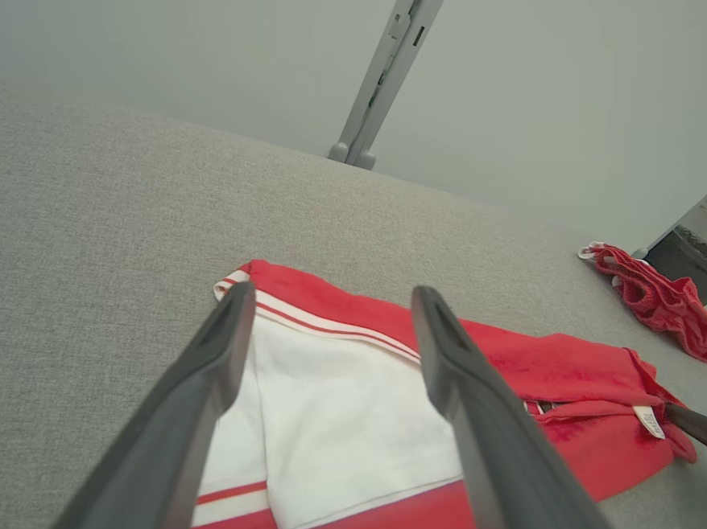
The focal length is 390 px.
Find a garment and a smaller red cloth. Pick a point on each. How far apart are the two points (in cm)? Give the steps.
Garment: at (333, 497), depth ≈ 19.8 cm
Smaller red cloth: at (663, 300), depth ≈ 45.1 cm
Difference in the image plane ≈ 40.6 cm
Depth difference = 45.1 − 19.8 = 25.3 cm
Total distance = √(difference in the image plane² + depth difference²) = √(40.6² + 25.3²) = 47.8 cm
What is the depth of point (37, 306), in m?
0.219
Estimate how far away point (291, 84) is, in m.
0.752
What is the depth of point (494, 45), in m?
0.750
